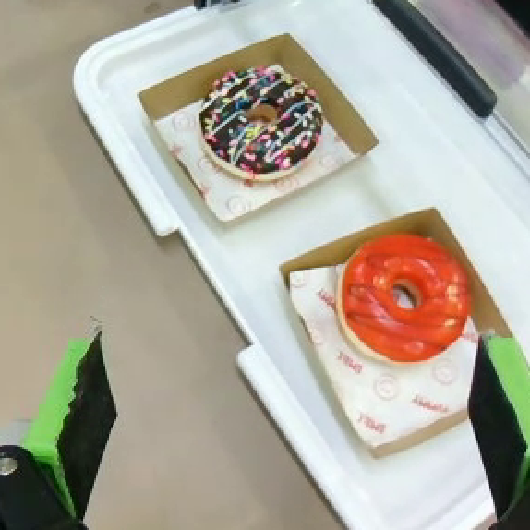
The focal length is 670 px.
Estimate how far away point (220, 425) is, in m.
0.414
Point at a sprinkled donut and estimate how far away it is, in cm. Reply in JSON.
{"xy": [261, 115], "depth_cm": 49.9}
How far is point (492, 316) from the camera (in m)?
0.446
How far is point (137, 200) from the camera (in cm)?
46.1
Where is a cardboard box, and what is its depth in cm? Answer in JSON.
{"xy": [187, 89], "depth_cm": 52.2}
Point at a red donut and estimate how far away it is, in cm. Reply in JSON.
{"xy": [412, 329], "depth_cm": 42.6}
